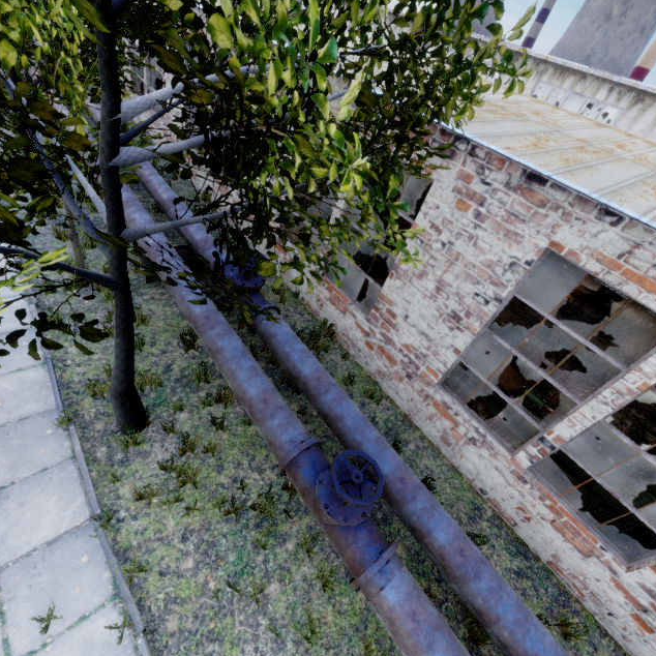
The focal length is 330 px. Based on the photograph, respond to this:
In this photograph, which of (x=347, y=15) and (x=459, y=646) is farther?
(x=459, y=646)

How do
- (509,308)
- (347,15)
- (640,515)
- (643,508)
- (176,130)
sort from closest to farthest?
(347,15) → (176,130) → (640,515) → (643,508) → (509,308)

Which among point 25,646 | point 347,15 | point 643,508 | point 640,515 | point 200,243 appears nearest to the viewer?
point 347,15

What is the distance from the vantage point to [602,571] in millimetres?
5040

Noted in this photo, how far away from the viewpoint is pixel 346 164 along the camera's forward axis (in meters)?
2.19

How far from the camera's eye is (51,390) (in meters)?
5.50

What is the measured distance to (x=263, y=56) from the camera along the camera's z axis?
7.00ft

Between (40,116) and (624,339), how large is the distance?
57.1ft

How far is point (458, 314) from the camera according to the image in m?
5.70

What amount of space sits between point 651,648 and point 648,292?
17.3 ft

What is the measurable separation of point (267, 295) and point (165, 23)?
636 cm

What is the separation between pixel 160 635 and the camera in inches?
151

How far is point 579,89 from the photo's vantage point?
20135 mm

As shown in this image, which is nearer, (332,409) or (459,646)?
(459,646)

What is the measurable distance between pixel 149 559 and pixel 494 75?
144ft

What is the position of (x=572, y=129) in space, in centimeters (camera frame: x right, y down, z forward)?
(489, -395, 662)

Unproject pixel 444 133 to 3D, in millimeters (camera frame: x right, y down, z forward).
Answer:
(1790, -2979, 5092)

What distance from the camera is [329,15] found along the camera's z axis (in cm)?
208

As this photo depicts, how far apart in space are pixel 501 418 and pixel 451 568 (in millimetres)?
3515

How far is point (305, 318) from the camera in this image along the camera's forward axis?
866 centimetres

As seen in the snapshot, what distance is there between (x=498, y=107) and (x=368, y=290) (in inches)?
211

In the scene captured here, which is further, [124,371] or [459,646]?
[124,371]

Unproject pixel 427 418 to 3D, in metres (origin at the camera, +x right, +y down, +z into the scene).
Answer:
(2.06, 1.88, 6.84)
